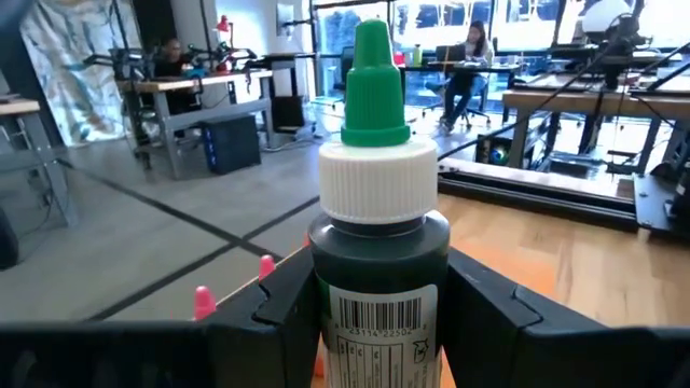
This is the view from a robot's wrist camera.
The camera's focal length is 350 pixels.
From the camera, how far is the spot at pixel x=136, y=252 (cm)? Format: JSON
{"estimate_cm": 201.1}
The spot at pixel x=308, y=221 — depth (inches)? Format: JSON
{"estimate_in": 90.8}
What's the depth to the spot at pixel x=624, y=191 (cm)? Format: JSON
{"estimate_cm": 53.8}
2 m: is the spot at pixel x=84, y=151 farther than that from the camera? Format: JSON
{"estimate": true}
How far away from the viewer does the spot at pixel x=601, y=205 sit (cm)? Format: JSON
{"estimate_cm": 50.3}
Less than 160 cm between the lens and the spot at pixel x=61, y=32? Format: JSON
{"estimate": false}
